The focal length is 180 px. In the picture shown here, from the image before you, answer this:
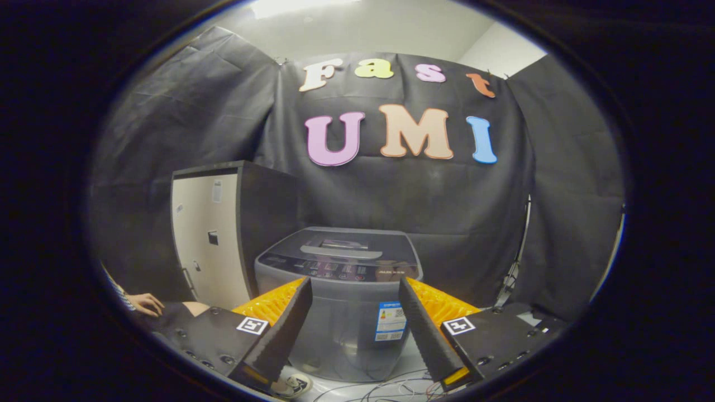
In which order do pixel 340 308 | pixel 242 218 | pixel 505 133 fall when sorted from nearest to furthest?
pixel 340 308
pixel 242 218
pixel 505 133

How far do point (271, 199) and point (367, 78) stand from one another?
2.832ft

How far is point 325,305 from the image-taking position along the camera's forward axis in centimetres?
31.4

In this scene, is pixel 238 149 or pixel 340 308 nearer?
pixel 340 308

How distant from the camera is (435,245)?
2.484 feet

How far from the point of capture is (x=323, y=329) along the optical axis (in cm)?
32.5

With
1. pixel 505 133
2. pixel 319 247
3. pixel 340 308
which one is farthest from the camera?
pixel 505 133

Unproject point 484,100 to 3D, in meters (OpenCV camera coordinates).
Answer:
(0.691, -0.701, 0.675)

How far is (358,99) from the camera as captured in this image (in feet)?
2.442

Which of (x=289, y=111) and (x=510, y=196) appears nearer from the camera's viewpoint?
(x=510, y=196)

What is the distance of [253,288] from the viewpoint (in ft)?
1.169

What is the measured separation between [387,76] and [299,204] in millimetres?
910

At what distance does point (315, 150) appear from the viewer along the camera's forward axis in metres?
0.799

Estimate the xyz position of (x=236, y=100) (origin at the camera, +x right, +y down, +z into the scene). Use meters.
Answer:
(-0.611, -0.603, 0.577)

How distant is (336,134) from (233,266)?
28.64 inches

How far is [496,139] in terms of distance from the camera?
691 mm

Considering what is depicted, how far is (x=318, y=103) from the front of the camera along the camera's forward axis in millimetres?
777

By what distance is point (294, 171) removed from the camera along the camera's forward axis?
834mm

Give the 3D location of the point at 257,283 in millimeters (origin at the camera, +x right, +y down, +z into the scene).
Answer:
(-259, 213, 364)

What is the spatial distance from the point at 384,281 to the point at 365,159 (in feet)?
1.977

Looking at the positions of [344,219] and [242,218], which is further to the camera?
[344,219]

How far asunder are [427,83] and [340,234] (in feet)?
3.141

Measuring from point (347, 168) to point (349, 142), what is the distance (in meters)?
0.134
